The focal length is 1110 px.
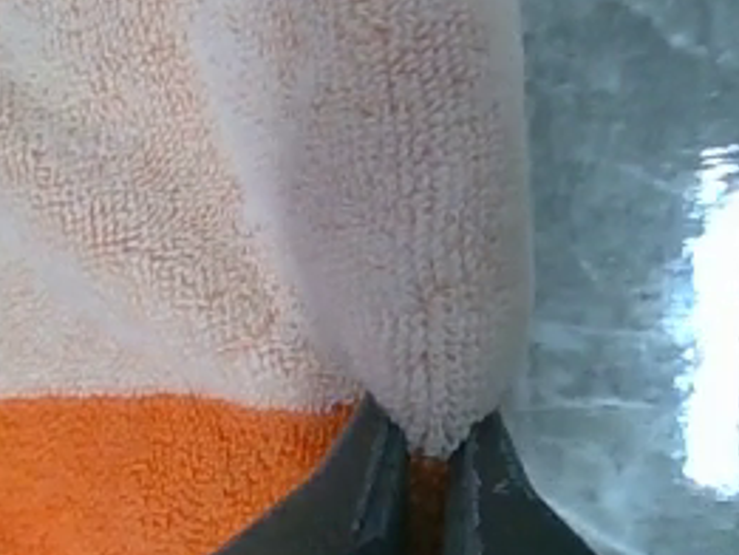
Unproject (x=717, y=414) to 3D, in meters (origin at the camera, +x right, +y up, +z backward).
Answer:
(0.066, -0.026, -0.205)

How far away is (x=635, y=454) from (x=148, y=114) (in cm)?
10.8

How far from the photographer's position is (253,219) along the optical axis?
0.18 meters

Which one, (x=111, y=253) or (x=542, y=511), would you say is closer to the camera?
(x=542, y=511)

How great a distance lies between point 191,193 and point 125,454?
48 mm

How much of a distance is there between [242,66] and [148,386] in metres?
0.06

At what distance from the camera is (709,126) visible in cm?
19.3

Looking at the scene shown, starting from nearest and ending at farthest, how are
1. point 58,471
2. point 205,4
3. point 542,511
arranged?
1. point 542,511
2. point 205,4
3. point 58,471

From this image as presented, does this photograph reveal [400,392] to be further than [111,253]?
No

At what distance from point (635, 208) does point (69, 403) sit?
10.6 centimetres

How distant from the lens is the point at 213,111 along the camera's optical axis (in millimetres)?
180

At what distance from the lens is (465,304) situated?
0.13 m

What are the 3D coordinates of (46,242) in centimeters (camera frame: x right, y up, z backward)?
(-5.3, 0.6, -19.0)

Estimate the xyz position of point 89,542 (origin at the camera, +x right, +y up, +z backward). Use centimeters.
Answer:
(-4.9, -4.7, -20.2)

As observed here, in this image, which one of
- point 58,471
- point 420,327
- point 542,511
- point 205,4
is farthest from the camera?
point 58,471

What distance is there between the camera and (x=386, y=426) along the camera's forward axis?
0.13 m

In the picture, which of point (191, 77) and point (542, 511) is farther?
point (191, 77)

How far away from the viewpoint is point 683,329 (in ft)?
0.66

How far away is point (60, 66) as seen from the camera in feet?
0.61

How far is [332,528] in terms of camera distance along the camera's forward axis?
0.10 meters

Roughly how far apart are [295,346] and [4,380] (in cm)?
5.4

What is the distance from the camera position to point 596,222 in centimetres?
19.9

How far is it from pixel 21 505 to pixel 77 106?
0.07 m
